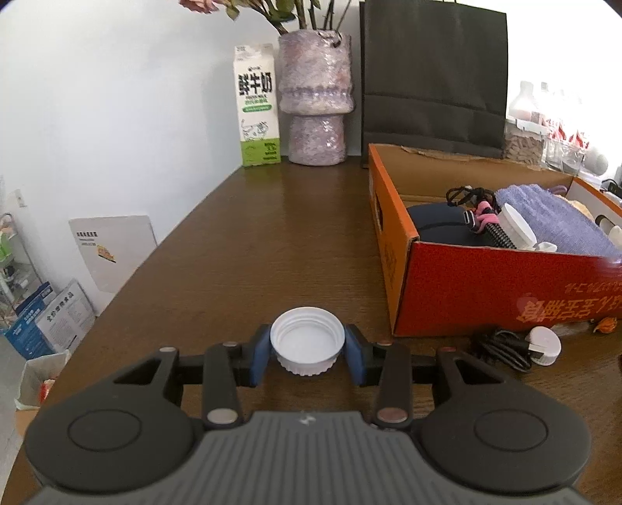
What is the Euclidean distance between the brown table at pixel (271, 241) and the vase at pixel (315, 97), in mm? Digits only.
277
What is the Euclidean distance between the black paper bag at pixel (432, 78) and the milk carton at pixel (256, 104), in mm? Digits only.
306
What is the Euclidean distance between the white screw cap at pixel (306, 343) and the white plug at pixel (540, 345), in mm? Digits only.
147
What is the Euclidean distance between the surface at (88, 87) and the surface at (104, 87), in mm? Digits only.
76
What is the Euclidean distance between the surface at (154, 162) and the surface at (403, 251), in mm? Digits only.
709
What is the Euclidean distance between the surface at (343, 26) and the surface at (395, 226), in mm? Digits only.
491
